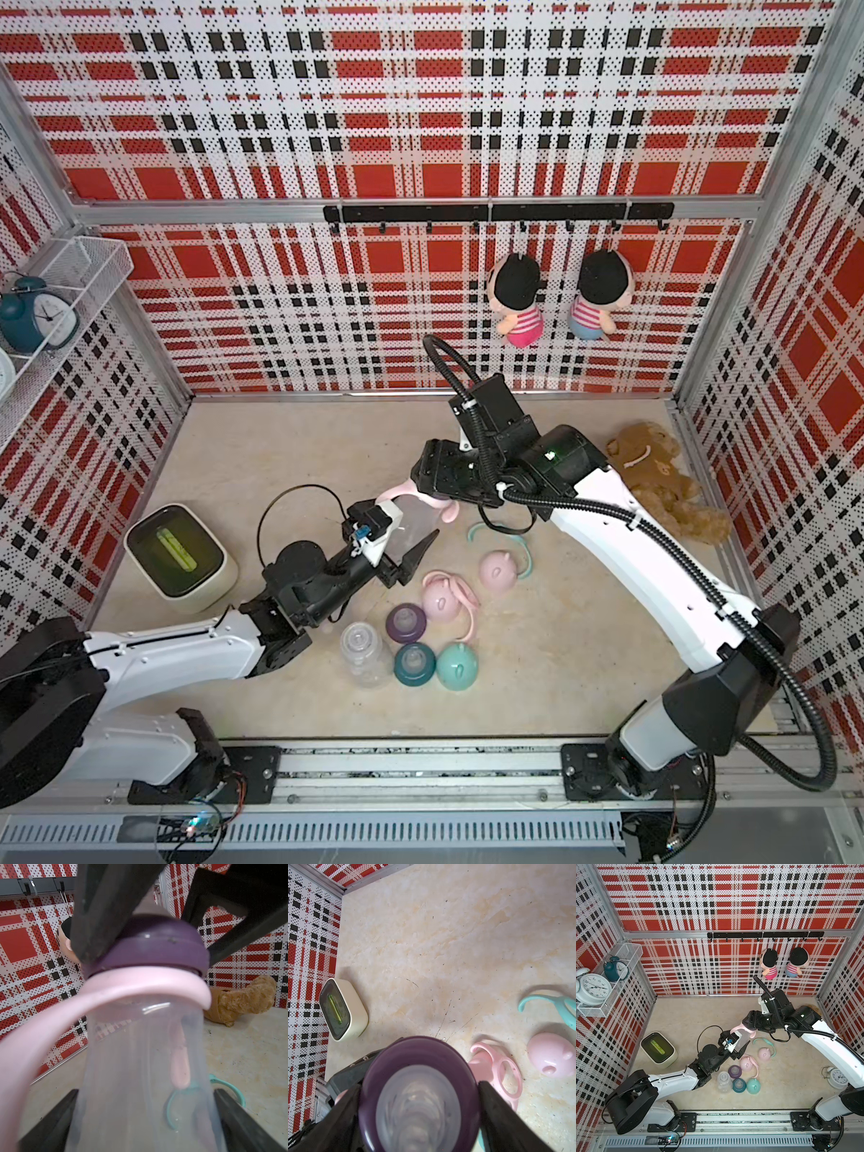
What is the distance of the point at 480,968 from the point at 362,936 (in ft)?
1.430

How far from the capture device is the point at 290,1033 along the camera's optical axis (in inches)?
21.38

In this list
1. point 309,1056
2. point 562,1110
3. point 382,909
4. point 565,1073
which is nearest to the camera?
point 565,1073

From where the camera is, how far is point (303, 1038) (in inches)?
22.91

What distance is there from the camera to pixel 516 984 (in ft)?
1.111

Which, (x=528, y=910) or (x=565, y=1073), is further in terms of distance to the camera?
(x=528, y=910)

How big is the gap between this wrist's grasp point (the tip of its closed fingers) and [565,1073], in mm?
272

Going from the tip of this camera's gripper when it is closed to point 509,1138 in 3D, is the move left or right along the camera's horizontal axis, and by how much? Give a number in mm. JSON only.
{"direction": "right", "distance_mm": 39}

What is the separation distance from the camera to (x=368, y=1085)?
0.286 feet

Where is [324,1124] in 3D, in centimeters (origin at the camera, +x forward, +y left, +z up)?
(6.3, 4.4, -4.4)

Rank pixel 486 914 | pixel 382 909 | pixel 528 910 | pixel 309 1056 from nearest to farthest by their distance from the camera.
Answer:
pixel 528 910, pixel 486 914, pixel 382 909, pixel 309 1056

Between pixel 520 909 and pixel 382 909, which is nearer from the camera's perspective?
pixel 520 909

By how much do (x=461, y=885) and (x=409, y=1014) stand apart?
32.8cm

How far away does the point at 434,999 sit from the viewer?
0.416 m

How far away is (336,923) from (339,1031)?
47.2 cm

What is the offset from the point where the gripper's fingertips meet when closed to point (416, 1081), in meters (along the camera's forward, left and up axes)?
(-0.011, 0.001, 0.014)

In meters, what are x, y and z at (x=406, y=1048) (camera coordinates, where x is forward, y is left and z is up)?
(0.092, 0.015, -0.021)

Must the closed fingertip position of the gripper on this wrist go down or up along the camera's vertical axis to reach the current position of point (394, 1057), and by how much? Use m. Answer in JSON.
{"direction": "up", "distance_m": 0.023}

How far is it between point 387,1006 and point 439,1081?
1.396ft

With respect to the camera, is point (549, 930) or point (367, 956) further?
point (367, 956)

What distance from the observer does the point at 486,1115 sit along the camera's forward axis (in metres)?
0.088

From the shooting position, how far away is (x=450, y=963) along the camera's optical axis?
402 mm

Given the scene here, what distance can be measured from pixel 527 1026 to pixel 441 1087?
0.984ft

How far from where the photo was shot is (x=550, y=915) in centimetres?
32.0

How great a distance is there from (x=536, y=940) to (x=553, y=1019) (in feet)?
0.468

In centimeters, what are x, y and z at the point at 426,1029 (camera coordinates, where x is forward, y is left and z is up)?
(42.3, 1.6, -5.1)

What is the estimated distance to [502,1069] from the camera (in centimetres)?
31.4
